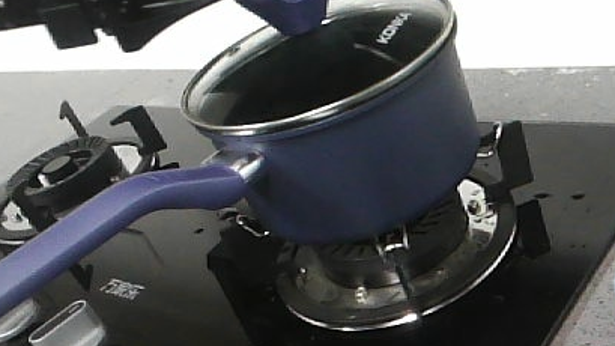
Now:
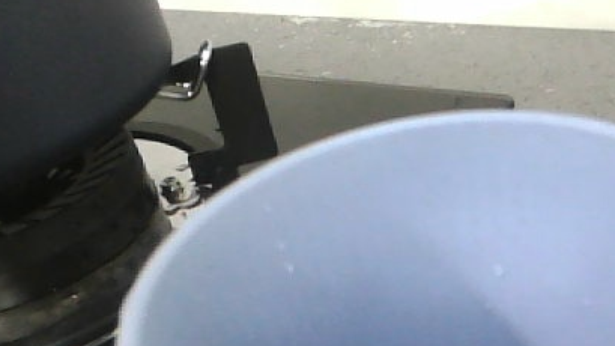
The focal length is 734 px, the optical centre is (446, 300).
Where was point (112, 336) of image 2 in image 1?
[465, 290]
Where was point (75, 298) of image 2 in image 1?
[442, 272]
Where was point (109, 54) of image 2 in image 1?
[466, 145]
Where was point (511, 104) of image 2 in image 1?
out of view
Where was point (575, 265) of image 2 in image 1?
out of view
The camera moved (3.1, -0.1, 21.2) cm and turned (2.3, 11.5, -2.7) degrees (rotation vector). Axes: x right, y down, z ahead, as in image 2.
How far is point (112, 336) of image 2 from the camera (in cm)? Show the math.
Match in image 1: (465, 290)
Lens distortion: small
Without the rotation = (465, 290) rotated by (-2.3, -11.5, 2.7) degrees = (316, 317)
Parallax in x = 316 − 112 = 204 px
Pixels from centre = 316 − 446 = -130 px
Depth = (focal length × move right − pixels from centre × move ahead) / parallax = (734 × 3.1 − (-130) × 21.2) / 204 = (2275.4 − (-2756)) / 204 = 5031.4 / 204 = 24.7 cm
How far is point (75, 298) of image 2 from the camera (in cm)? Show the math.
Match in image 1: (442, 272)
Lens distortion: small
Without the rotation = (442, 272) rotated by (-2.3, -11.5, 2.7) degrees = (293, 298)
Parallax in x = 293 − 75 = 218 px
Pixels from centre = 293 − 446 = -153 px
Depth = (focal length × move right − pixels from centre × move ahead) / parallax = (734 × 3.1 − (-153) × 21.2) / 218 = (2275.4 − (-3243.6)) / 218 = 5519 / 218 = 25.3 cm
